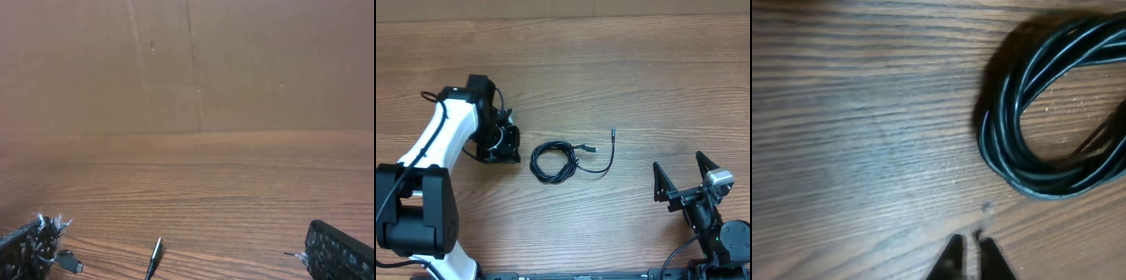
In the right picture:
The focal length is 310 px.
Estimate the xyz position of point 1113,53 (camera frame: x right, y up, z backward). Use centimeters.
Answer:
(7.2, 3.6, -11.9)

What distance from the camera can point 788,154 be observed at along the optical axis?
132mm

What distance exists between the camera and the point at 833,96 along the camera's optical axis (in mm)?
124

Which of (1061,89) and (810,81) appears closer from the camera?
(810,81)

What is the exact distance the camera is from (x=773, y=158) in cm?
13.2

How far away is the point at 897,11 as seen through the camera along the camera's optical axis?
11.2 centimetres

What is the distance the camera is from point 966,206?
0.181 meters

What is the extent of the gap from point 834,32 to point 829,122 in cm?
3.6

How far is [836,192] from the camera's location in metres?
0.149

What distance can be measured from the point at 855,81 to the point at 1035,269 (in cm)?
21.8

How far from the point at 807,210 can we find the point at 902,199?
4.4 centimetres

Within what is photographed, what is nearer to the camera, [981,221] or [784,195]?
[784,195]

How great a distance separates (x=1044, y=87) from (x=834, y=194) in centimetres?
10.7

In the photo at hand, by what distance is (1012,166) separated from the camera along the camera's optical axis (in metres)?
0.150

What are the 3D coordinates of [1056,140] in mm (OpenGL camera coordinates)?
(68, -1, -171)

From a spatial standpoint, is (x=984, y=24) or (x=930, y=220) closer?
(x=984, y=24)

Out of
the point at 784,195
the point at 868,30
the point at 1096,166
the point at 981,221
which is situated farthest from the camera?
the point at 981,221

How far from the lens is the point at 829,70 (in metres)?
0.118

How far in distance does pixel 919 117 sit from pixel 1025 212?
0.109 meters

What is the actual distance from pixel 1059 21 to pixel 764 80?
0.390 feet

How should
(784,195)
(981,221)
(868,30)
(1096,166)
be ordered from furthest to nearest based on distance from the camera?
1. (981,221)
2. (1096,166)
3. (784,195)
4. (868,30)

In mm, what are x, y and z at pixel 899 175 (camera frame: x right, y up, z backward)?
(-19, -17, -154)

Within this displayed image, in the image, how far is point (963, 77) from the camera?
0.133 m
